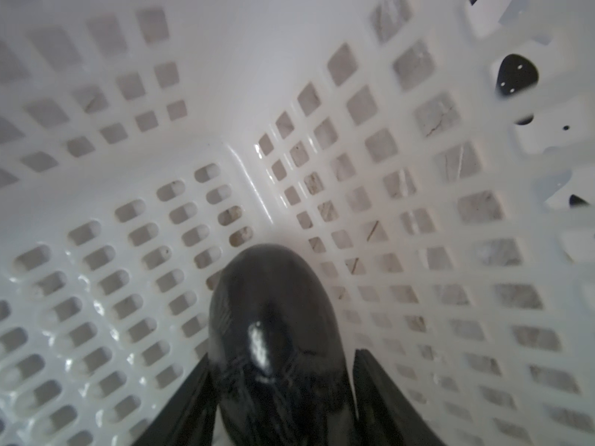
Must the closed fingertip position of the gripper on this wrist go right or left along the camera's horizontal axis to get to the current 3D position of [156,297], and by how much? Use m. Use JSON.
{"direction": "left", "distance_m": 0.051}

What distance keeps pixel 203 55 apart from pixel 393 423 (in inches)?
4.22

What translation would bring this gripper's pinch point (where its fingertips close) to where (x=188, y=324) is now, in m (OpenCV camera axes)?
(-0.040, -0.011, 0.006)

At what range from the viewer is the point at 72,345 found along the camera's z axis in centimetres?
8.6

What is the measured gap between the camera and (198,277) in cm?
10.3

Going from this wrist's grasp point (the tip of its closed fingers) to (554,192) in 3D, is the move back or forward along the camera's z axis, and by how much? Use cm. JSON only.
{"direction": "forward", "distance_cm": 11.2}

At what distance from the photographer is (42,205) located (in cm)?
8.5

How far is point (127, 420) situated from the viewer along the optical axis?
0.09 metres

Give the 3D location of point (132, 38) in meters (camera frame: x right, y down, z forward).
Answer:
(-0.041, -0.043, 0.059)

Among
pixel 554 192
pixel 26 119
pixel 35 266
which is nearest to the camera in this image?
pixel 26 119

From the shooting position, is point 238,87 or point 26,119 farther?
point 238,87

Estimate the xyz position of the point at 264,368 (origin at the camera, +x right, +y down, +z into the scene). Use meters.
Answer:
(-0.009, 0.037, 0.068)

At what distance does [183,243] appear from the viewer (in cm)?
10.2

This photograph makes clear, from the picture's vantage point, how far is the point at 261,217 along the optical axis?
4.31 inches

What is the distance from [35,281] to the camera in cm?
8.4

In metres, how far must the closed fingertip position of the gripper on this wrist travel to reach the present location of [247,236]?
0.05

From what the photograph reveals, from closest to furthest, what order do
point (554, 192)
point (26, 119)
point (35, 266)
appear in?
point (26, 119) < point (35, 266) < point (554, 192)

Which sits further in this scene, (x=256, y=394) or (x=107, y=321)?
(x=107, y=321)

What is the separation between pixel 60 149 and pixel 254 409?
90mm

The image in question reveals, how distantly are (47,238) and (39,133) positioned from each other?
4.0 centimetres

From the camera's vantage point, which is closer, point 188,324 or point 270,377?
point 270,377

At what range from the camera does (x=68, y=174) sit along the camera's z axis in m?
0.08

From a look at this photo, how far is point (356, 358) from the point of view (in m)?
0.09

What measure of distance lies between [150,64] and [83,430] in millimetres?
117

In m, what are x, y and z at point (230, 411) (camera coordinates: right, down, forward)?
(-0.019, 0.050, 0.070)

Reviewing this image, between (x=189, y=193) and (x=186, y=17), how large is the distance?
5.8 cm

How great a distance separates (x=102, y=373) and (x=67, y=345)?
0.01 metres
